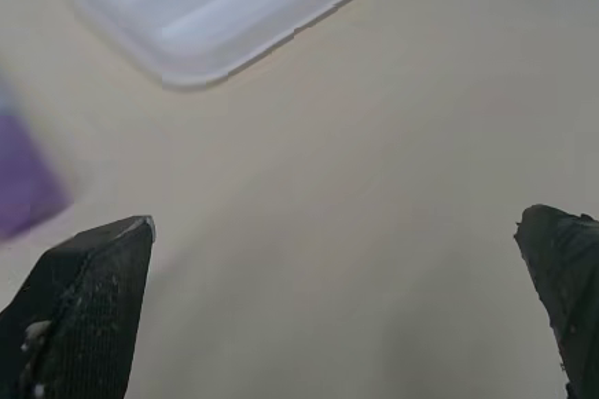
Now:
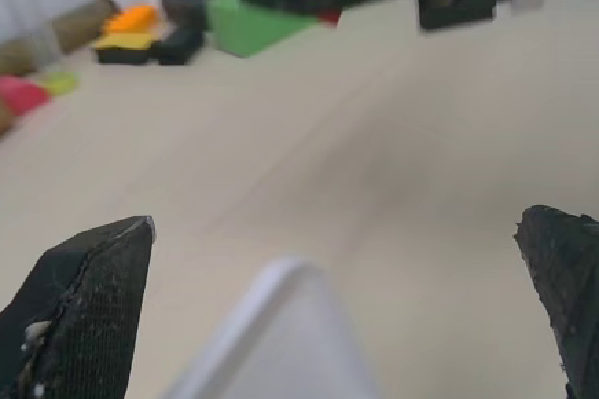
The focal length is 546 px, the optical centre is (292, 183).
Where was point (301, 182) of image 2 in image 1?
out of view
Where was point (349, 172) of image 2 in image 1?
out of view
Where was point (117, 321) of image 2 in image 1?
on the gripper
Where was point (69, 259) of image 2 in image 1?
on the gripper
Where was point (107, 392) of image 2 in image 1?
on the gripper
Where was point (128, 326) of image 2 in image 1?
on the gripper
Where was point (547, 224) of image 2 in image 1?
on the gripper
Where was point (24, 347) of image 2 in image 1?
on the gripper
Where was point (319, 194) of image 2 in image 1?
out of view
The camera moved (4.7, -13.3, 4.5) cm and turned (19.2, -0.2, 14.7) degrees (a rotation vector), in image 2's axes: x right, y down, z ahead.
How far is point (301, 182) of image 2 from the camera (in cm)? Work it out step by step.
In image 1: out of view, so can't triangulate
Depth by eye ~ 36.0 cm
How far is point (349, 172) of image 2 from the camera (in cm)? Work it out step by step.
In image 1: out of view, so can't triangulate
Depth by eye ~ 36.1 cm
